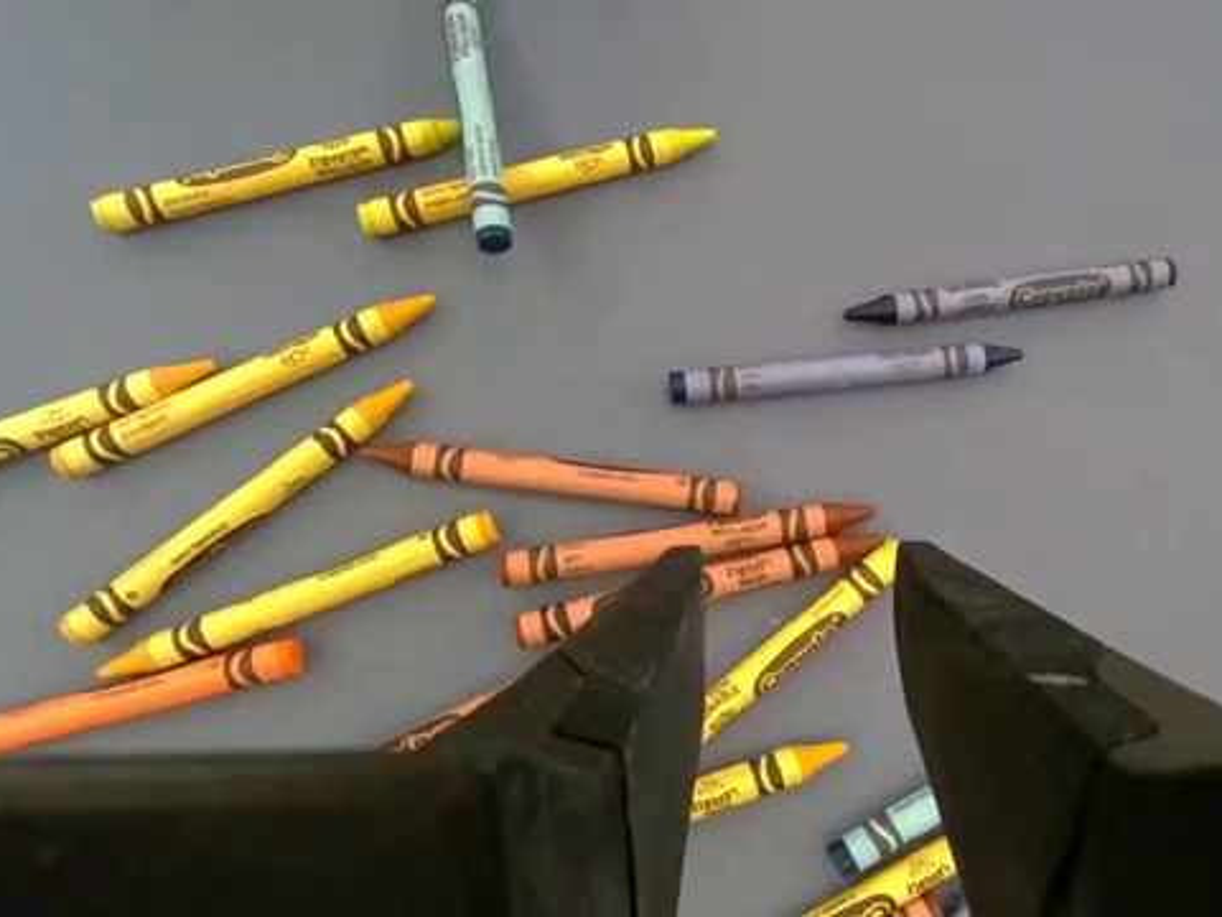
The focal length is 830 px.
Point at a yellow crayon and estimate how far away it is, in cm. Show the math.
Position in the image: (355, 424)
Endpoints: (66, 639), (411, 385)
Size in the image = sqrt((411 - 66)**2 + (639 - 385)**2) = 428 px
True size ~ 9.3 cm
Depth = focal length * true size / size in the image = 830 * 9.3 / 428 = 18.0 cm
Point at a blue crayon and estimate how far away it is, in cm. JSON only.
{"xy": [469, 67], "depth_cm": 20.6}
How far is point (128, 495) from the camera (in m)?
0.193
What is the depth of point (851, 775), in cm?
20.0
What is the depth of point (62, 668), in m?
0.186
